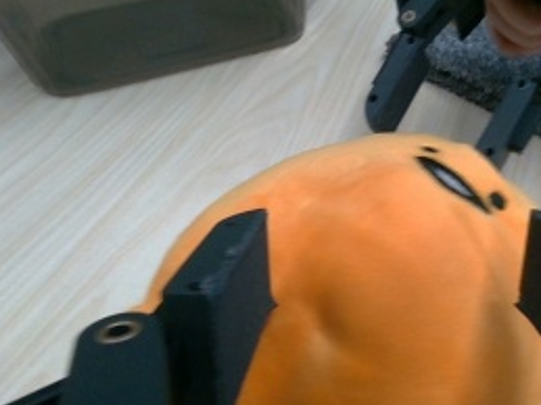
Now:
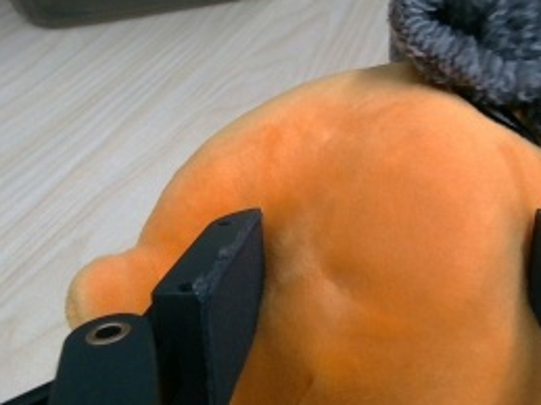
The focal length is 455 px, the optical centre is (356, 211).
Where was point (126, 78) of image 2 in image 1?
[134, 141]
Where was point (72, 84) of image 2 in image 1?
[85, 149]
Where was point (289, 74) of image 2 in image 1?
[282, 128]
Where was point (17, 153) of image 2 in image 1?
[40, 218]
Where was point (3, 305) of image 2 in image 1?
[33, 363]
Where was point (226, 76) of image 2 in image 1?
[225, 134]
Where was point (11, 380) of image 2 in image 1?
out of view
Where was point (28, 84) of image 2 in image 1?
[46, 152]
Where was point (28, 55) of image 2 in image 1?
[45, 123]
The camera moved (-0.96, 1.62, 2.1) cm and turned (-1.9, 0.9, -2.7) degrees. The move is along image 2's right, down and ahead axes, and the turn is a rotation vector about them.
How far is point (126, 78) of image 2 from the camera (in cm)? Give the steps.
Same point in image 1: (134, 141)
Lens distortion: small
Without the rotation = (134, 141) rotated by (1.9, -0.9, 2.7) degrees = (128, 114)
Shift in y = 114 - 78 = 36 px
Pixels from centre = 114 - 211 = -97 px
Depth = (focal length · move down - pixels from centre · move ahead) / shift = (455 · 1.62 - (-97) · 2.1) / 36 = (737.1 - (-203.7)) / 36 = 940.8 / 36 = 26.1 cm
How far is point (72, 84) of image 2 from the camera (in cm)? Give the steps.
Same point in image 1: (85, 149)
Lens distortion: small
Without the rotation = (85, 149) rotated by (1.9, -0.9, 2.7) degrees = (77, 120)
Shift in y = 120 - 84 = 36 px
Pixels from centre = 120 - 211 = -91 px
Depth = (focal length · move down - pixels from centre · move ahead) / shift = (455 · 1.62 - (-91) · 2.1) / 36 = (737.1 - (-191.1)) / 36 = 928.2 / 36 = 25.8 cm
